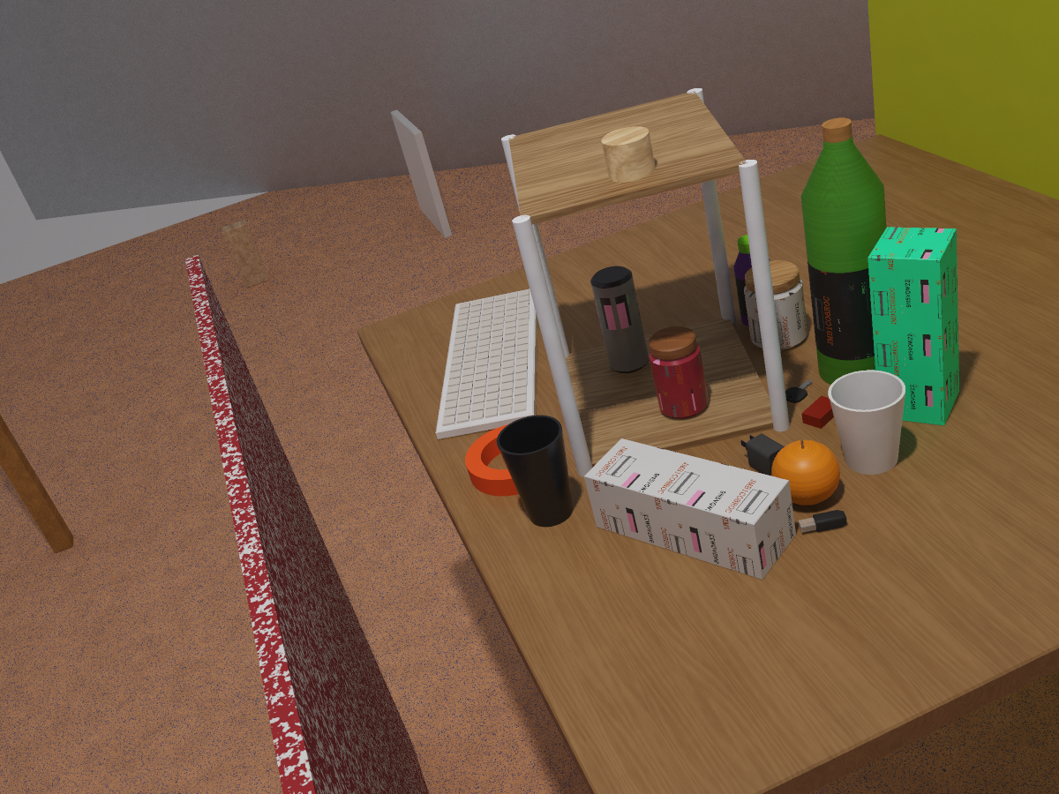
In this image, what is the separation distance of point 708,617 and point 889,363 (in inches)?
14.18

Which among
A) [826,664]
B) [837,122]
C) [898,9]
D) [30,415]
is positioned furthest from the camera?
[30,415]

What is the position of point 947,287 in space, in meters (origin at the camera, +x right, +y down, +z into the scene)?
(0.431, -0.113, 1.084)

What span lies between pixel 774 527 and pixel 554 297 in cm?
50.5

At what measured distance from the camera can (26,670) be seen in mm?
2634

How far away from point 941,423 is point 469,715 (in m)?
1.336

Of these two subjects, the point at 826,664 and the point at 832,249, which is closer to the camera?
the point at 826,664

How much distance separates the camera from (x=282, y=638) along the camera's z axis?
2.661 ft

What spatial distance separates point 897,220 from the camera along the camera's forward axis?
157.4cm

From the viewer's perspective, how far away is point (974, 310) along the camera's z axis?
132.3 centimetres

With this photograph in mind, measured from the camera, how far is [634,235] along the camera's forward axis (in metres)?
1.748

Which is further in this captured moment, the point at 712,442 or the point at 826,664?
the point at 712,442

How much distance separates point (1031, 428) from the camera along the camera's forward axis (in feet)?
3.649

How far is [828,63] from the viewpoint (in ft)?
14.143

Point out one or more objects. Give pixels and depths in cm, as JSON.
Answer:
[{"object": "jar", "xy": [784, 304], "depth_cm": 130.9}, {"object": "bottle", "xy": [842, 250], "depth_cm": 115.0}]

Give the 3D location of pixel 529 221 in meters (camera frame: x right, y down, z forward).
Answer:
(0.000, -0.176, 1.058)

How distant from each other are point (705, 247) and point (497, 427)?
20.29 inches

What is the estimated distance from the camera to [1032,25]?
1.435 meters
